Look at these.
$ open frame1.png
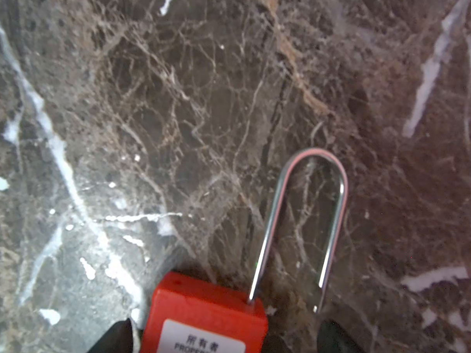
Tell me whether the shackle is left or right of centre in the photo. right
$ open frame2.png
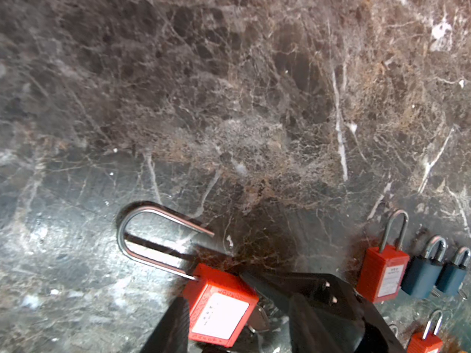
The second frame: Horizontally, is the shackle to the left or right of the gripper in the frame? left
